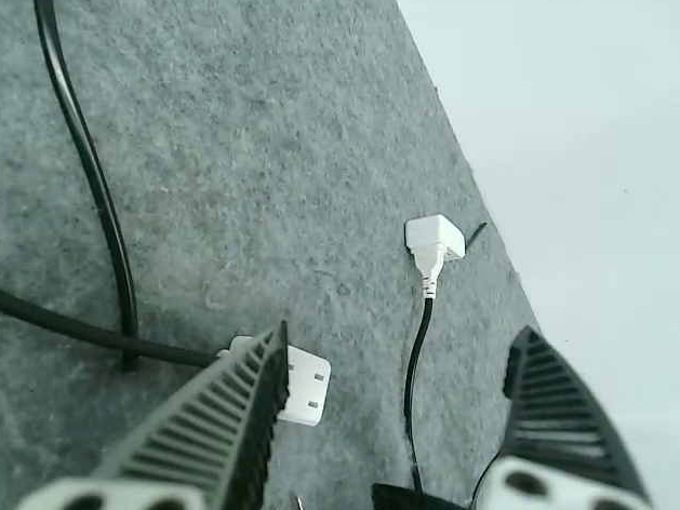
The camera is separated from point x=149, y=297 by 17.5 cm.
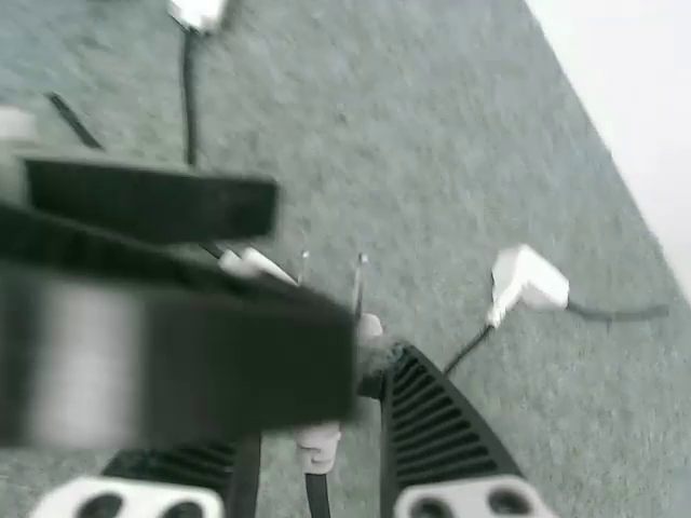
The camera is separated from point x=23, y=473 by 23.7 cm.
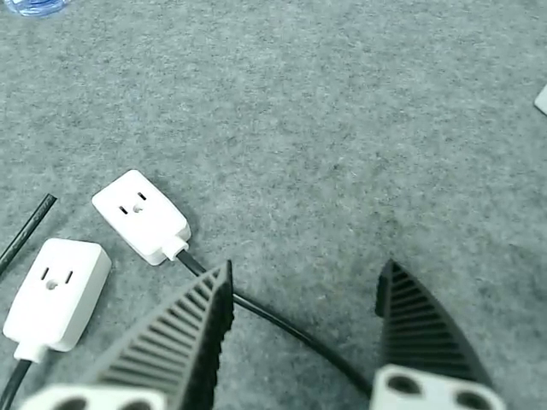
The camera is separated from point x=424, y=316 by 9.8 cm.
